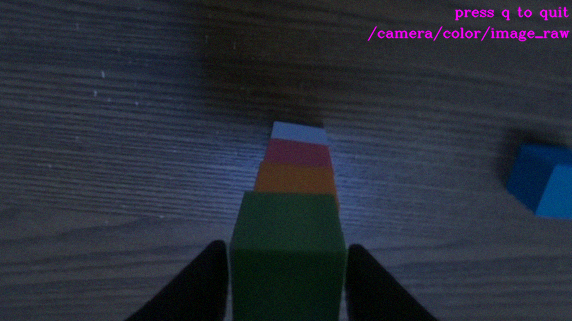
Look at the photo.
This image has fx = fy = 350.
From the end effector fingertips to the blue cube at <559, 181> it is 13.4 centimeters.
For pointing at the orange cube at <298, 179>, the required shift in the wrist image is up.
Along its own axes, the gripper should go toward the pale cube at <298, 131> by 0.5 centimeters to the right and 0.6 centimeters up.
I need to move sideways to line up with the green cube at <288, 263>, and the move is 0.1 centimeters to the right.
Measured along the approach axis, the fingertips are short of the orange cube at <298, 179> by 2.5 centimeters.
